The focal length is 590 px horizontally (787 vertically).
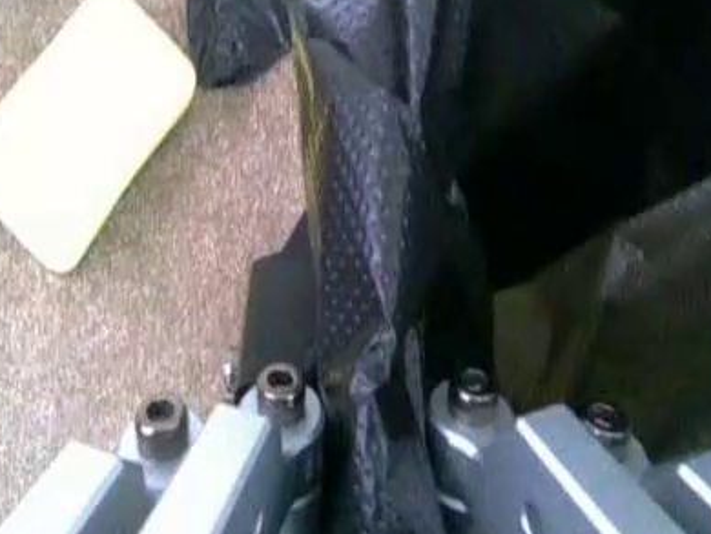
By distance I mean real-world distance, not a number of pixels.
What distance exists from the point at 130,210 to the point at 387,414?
26.5 cm

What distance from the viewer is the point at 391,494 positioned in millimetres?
87

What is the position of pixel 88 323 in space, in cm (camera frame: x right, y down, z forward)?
(-14.1, 2.3, 29.9)

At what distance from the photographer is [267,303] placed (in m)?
0.114

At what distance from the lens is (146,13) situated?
33.9 centimetres

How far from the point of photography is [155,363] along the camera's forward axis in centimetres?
30.9

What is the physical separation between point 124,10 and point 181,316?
13.0 cm

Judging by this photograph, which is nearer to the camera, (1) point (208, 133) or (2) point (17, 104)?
(2) point (17, 104)

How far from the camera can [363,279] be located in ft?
0.304

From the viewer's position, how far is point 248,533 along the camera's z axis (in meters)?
0.076

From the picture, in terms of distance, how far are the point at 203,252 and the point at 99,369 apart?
0.242ft

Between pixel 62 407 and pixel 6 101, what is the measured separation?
0.121 meters

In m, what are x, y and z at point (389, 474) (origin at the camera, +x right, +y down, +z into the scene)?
(0.005, 0.023, 0.088)

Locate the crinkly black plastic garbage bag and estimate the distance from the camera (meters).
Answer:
[396,208], 0.093 meters

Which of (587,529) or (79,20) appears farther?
(79,20)

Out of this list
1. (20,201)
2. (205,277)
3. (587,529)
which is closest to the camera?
(587,529)

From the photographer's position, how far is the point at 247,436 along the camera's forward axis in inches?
3.12

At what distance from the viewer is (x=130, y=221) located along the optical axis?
0.316 meters
